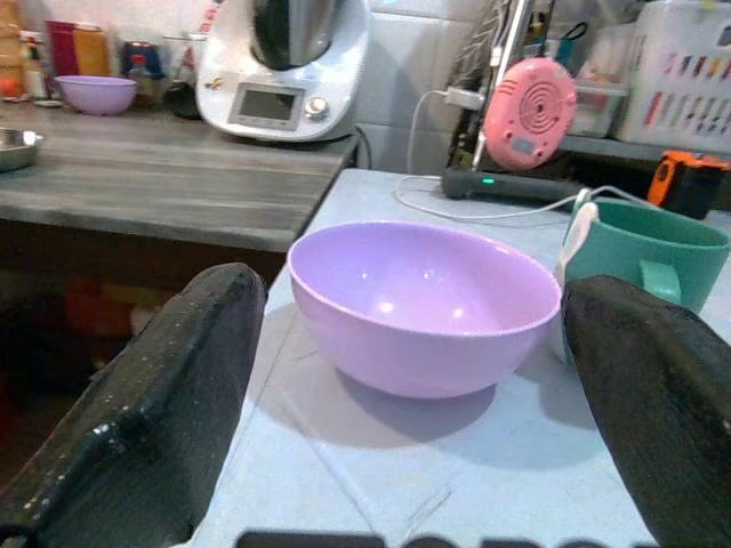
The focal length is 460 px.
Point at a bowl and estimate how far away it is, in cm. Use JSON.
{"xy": [425, 311], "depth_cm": 29.7}
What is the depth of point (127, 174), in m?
0.57
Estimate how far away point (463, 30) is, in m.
0.98
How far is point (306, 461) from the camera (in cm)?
19.8
